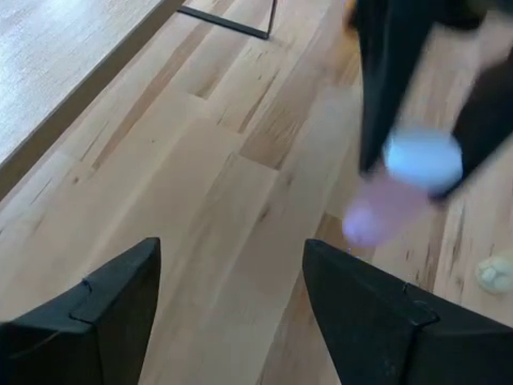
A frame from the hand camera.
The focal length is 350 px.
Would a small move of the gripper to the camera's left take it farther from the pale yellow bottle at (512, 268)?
Yes.
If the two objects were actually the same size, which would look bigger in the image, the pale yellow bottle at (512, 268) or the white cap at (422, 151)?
The white cap.
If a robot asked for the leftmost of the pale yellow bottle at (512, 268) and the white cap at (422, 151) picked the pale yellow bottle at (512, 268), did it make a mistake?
Yes.
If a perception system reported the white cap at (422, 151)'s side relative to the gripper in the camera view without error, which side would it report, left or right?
Right.
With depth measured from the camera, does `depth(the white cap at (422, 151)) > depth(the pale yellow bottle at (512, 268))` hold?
No.
